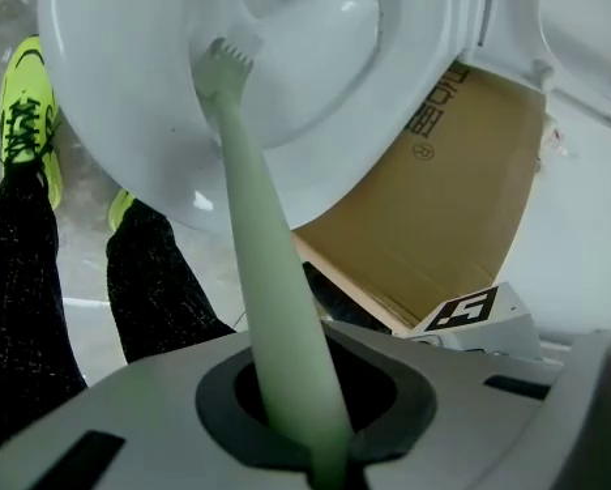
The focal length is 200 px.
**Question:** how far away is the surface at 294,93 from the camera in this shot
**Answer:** about 24.0 cm

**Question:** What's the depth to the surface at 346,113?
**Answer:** about 23.1 cm

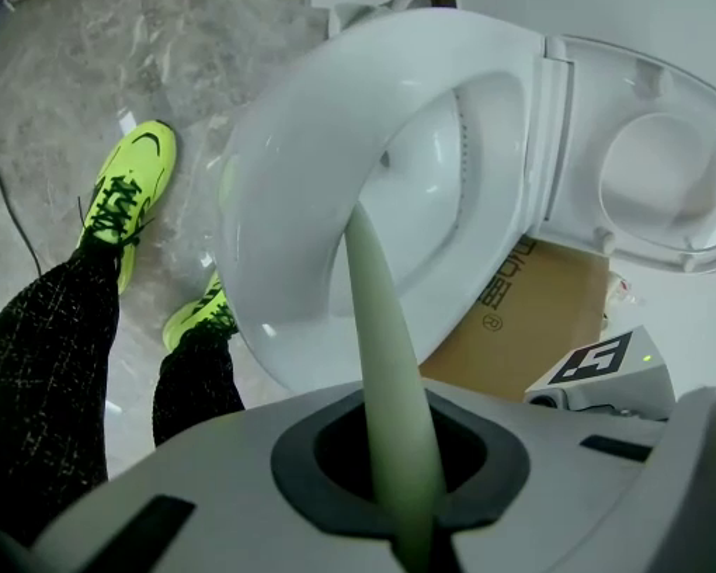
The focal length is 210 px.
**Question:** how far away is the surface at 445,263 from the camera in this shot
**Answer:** about 34.4 cm

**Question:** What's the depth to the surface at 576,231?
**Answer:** about 30.0 cm

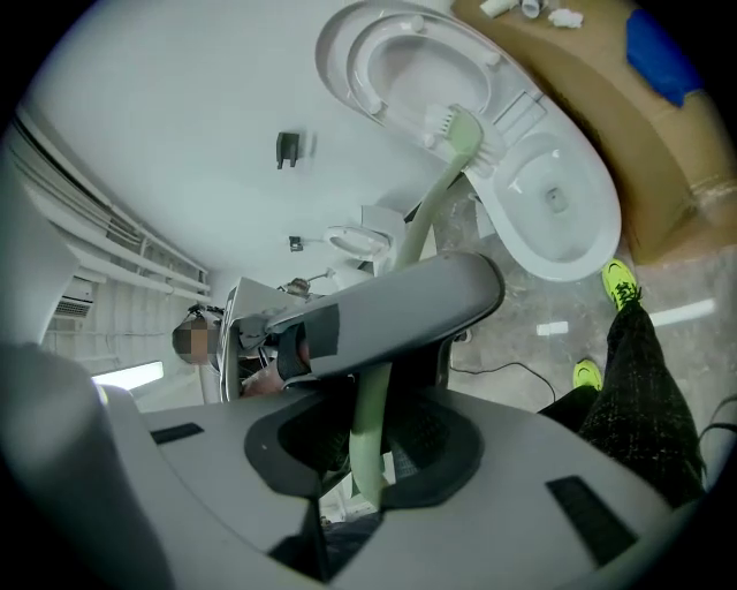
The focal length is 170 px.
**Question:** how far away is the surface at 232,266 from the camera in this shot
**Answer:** about 177.1 cm

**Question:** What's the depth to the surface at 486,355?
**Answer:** about 101.8 cm

